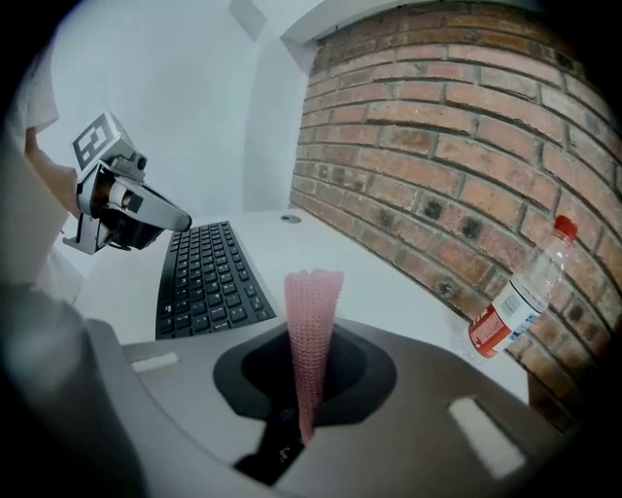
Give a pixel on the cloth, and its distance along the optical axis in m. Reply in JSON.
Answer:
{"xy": [313, 310], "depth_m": 0.070}

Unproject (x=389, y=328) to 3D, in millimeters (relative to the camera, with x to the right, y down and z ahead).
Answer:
(108, 118, 175)

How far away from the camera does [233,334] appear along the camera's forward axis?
0.220 ft

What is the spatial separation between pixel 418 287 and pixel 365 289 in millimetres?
131

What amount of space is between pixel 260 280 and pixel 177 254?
5.87 inches

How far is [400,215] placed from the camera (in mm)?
280

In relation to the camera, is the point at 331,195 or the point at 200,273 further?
the point at 331,195

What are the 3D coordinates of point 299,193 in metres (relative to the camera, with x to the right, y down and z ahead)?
(-0.047, -0.199, 0.550)

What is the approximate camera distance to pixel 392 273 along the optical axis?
0.947 feet

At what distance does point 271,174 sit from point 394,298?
0.572 meters

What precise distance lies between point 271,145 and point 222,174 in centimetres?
21.2

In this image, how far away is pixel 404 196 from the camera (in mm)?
265

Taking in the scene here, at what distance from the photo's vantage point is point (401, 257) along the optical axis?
293mm

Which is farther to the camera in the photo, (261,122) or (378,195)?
(261,122)

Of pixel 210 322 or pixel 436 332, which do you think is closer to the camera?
pixel 210 322

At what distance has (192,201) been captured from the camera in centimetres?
44.5

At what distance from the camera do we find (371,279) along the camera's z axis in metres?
0.263

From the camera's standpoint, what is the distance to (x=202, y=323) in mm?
114
